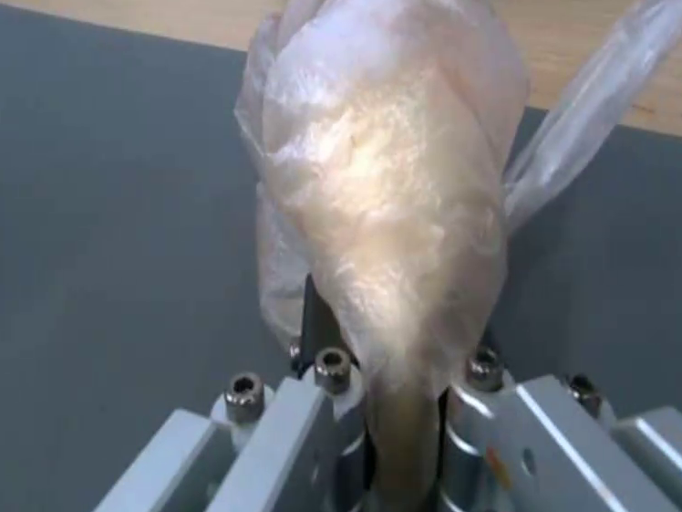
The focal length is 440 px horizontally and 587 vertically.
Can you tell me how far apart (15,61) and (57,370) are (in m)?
0.21

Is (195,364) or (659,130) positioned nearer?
(195,364)

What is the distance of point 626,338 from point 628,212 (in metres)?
0.04

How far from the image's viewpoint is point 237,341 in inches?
4.80

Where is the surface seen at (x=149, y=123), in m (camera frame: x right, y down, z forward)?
(-0.087, -0.045, 0.203)

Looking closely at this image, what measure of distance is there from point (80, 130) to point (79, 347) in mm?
109

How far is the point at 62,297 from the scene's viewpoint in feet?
0.44

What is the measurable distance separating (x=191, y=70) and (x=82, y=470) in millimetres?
180

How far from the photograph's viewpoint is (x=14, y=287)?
13.8 centimetres

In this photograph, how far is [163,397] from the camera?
0.365 ft

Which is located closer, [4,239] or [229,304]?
[229,304]

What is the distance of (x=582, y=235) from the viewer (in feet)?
0.44

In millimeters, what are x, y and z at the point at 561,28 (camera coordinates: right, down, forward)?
(121, -94, 247)

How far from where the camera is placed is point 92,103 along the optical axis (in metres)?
0.22

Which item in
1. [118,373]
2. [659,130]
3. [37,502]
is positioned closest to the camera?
[37,502]

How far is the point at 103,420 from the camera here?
0.11 meters

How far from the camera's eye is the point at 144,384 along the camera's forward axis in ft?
0.37

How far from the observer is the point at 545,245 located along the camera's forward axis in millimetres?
134

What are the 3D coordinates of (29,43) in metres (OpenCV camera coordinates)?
(-0.196, -0.100, 0.280)

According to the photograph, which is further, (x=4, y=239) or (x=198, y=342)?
(x=4, y=239)

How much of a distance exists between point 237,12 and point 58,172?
19.0 cm

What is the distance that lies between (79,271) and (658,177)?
0.19m

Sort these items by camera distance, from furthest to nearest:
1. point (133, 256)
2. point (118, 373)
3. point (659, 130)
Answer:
point (659, 130), point (133, 256), point (118, 373)
